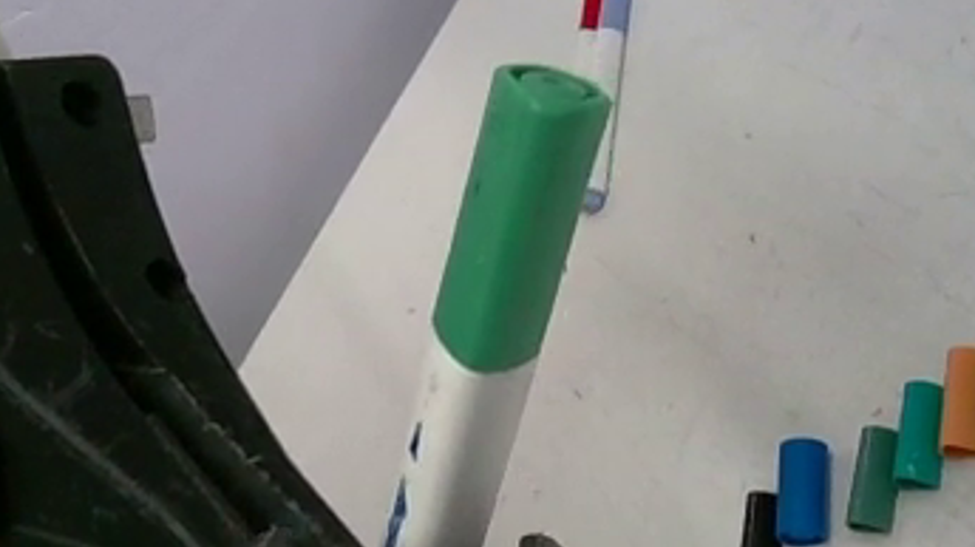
What would you say the width of the green cap @ [542, 123] is? I need it in cm. No need to be exact. Don't use digits.
=> one centimetre
Longest side of the green cap @ [542, 123] — how long? I need it in cm. No need to be exact. Don't use digits.
=> three centimetres
